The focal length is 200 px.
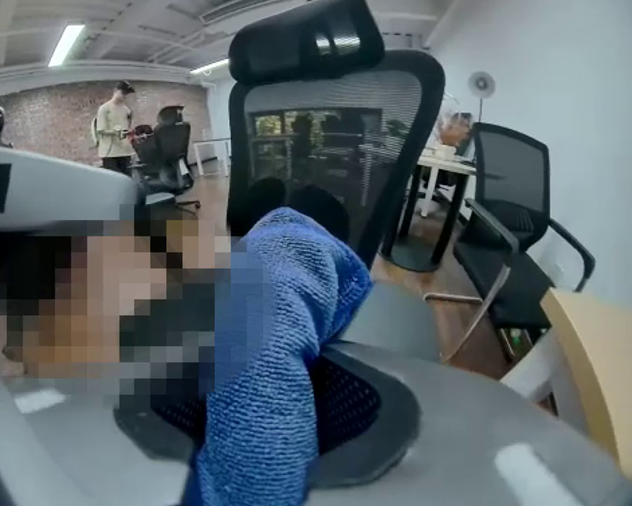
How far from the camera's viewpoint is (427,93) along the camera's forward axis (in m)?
0.267

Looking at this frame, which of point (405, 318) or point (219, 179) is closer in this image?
point (405, 318)

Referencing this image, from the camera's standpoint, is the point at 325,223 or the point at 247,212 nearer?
the point at 325,223

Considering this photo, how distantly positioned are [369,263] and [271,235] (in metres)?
0.330

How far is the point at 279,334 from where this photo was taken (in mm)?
69

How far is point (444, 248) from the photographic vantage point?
4.764ft

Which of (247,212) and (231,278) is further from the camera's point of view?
(247,212)

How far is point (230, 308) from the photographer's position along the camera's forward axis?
73mm

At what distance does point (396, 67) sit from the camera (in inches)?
10.62

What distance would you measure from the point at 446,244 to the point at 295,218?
164.8cm

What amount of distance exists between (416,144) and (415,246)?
1552 millimetres

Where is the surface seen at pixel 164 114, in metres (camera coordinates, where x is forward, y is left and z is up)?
(1.193, 1.255, 1.212)

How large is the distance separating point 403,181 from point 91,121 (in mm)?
4939

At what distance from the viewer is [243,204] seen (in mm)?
518

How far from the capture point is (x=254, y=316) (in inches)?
2.78

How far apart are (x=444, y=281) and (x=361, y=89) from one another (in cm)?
142.6

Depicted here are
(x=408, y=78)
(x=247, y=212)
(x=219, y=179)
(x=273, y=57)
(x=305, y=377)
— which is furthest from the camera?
(x=219, y=179)

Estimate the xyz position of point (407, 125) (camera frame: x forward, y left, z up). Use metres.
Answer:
(0.301, -0.162, 0.206)

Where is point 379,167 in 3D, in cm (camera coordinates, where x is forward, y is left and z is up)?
(34.4, -11.6, 14.8)

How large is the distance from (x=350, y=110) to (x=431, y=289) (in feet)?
4.205

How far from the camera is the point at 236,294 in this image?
7.6 centimetres

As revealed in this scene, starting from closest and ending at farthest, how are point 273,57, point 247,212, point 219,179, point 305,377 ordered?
1. point 305,377
2. point 273,57
3. point 247,212
4. point 219,179

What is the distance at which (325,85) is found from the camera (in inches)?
13.08
